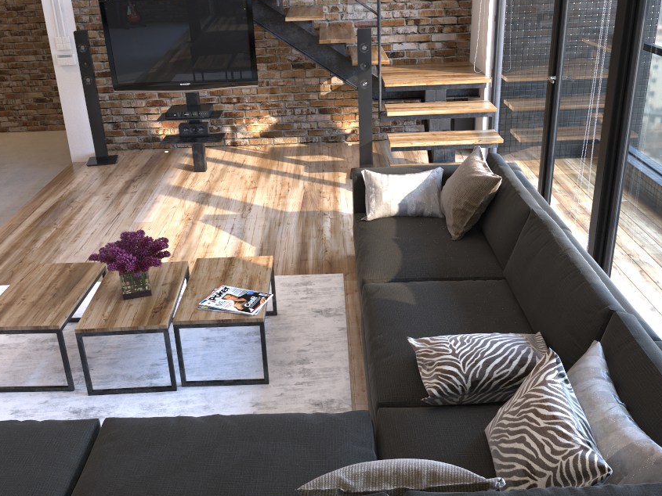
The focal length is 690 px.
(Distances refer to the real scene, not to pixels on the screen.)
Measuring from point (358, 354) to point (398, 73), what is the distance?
345 cm

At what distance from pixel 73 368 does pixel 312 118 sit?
4.05 meters

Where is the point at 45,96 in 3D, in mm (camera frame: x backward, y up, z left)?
(-8407, 1850, 3490)

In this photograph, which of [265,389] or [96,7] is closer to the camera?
[265,389]

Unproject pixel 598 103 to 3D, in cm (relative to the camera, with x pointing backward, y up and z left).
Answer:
(-372, 77, -142)

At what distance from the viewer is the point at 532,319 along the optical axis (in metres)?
2.82

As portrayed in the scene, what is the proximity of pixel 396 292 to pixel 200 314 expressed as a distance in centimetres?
88

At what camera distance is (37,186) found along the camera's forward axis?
6.59 metres

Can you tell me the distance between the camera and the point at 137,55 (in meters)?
5.60

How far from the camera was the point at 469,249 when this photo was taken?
358 centimetres

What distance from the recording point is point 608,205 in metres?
3.57

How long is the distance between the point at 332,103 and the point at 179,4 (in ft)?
6.06

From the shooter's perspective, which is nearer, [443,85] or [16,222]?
[16,222]

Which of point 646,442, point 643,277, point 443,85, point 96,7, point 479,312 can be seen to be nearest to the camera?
point 646,442

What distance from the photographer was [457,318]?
2.93 metres

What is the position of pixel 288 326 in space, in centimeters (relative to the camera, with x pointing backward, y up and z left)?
(-364, -41, 22)

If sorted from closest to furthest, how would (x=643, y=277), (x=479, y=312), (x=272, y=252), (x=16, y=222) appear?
(x=479, y=312), (x=643, y=277), (x=272, y=252), (x=16, y=222)

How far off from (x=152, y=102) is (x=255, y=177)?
5.03 ft

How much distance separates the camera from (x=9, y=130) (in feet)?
28.1

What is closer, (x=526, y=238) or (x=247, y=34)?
(x=526, y=238)

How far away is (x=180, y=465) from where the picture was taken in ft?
7.09

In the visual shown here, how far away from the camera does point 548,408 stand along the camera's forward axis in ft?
6.35

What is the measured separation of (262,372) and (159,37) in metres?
3.38
